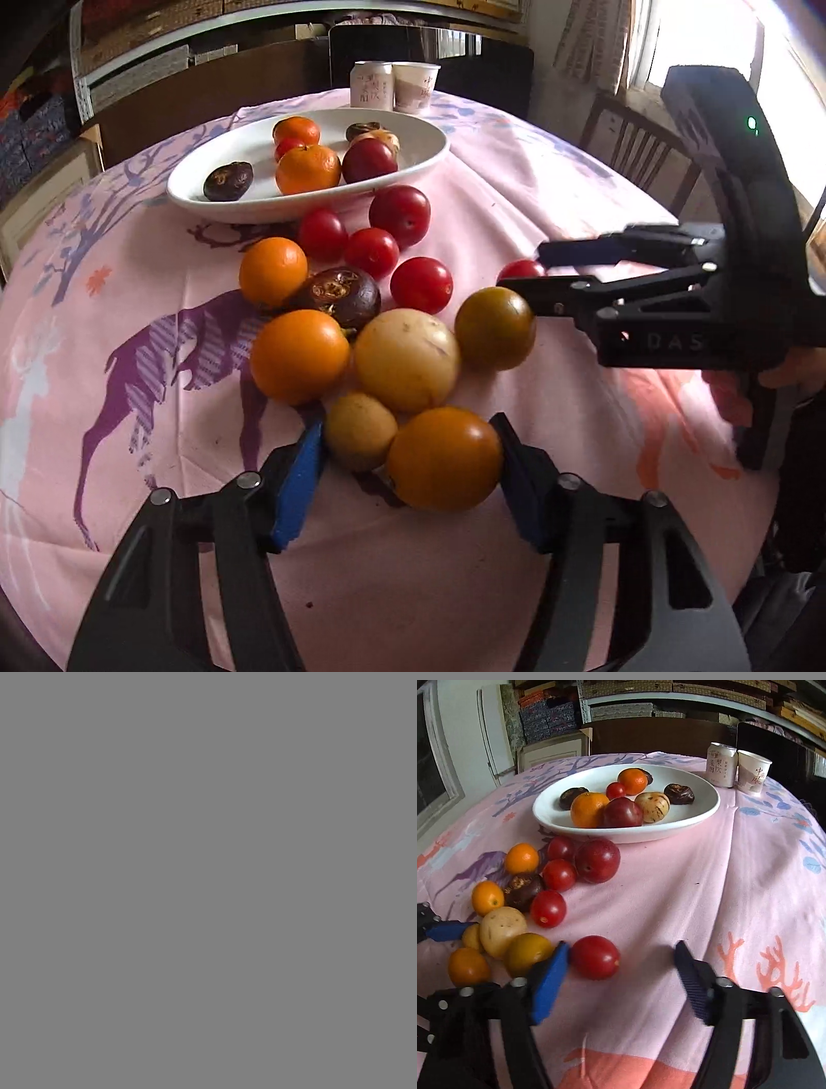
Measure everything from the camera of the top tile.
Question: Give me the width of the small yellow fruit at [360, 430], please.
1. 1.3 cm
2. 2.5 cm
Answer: 2.

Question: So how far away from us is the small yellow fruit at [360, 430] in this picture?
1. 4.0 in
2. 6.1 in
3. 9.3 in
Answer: 1.

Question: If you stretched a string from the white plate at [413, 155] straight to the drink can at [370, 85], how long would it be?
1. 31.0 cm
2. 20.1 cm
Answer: 2.

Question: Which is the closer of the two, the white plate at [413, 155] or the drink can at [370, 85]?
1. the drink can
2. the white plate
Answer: 2.

